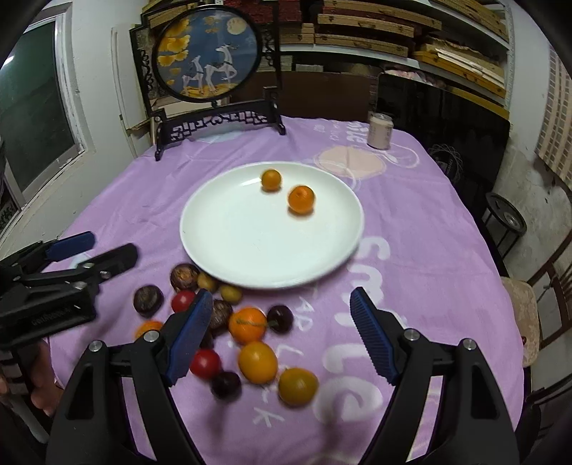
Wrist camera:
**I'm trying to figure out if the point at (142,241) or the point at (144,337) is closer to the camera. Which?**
the point at (144,337)

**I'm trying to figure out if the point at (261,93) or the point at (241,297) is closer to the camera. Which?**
the point at (241,297)

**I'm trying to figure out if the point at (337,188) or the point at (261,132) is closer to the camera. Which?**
the point at (337,188)

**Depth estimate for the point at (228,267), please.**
26.3 centimetres

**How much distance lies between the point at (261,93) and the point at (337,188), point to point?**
109.7 centimetres

